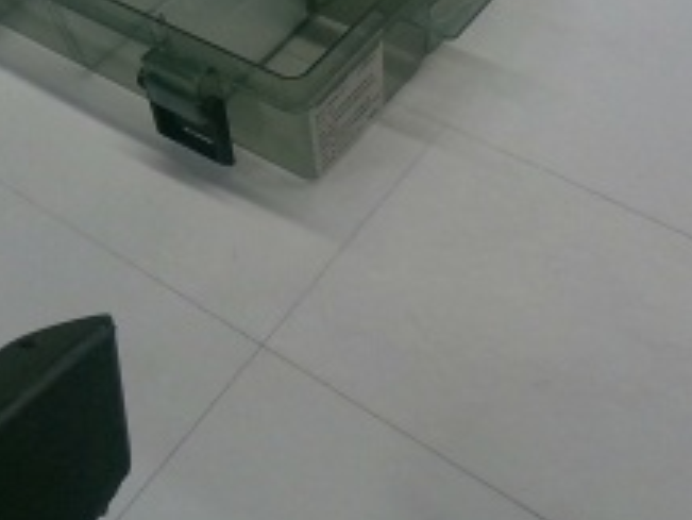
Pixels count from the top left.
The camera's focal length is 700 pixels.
1. Can you see the box? (yes/no)
Yes
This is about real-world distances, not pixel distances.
2. Please determine how far apart the spot at pixel <164, 425> and the spot at pixel <668, 275> are.
The distance is about 0.140 meters.
